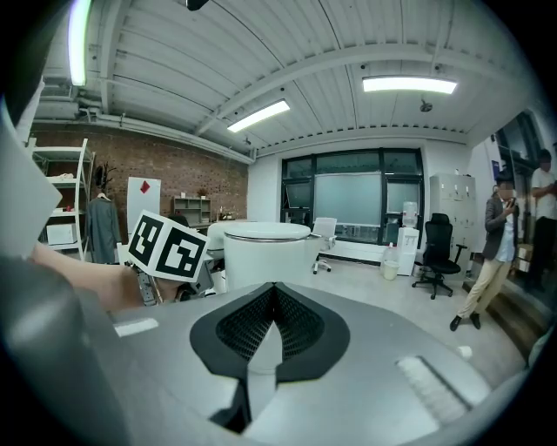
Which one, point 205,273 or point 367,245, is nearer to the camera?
point 205,273

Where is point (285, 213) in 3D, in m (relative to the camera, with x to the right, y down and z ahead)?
(0.214, -0.184, 3.696)

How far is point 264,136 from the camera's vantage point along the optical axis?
9.430ft

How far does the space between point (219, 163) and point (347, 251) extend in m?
3.753

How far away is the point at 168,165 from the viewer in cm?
207.4

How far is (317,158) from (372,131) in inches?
57.65

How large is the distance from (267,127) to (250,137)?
591 millimetres

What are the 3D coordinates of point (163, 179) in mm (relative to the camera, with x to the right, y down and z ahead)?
(-2254, -811, 2035)

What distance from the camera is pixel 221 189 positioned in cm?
322.0

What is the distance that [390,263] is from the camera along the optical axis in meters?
1.693

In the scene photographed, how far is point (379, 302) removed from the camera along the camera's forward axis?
1.213m

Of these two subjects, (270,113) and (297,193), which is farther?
(297,193)

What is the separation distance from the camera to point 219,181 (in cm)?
315.5

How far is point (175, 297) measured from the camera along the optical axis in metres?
0.146

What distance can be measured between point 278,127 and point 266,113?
3.344ft

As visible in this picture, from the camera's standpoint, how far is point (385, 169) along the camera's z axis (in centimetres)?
236.6

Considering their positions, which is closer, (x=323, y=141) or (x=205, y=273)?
(x=205, y=273)

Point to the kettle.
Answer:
[260, 253]
